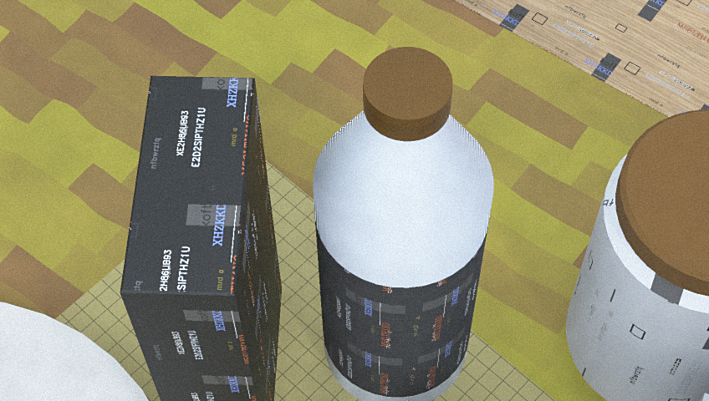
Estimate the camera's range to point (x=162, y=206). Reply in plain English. It's about 438 millimeters away.
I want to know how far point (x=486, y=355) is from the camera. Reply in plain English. 598 millimeters, roughly.
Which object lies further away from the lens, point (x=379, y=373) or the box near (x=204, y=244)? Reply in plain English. Point (x=379, y=373) lies farther out.
